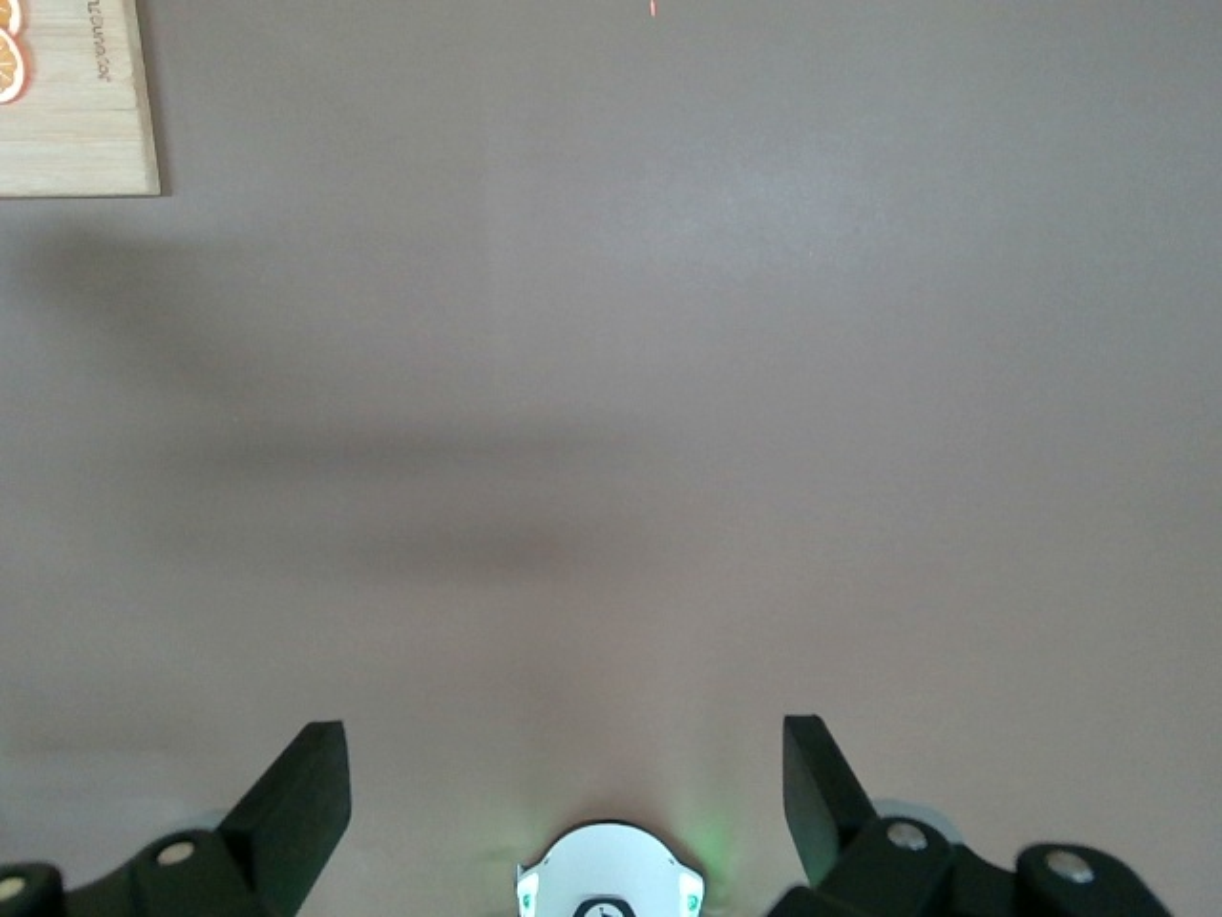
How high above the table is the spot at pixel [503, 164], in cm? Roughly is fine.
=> 0 centimeters
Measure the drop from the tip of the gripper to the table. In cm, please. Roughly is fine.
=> 50 centimeters
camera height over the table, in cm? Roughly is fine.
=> 64 centimeters
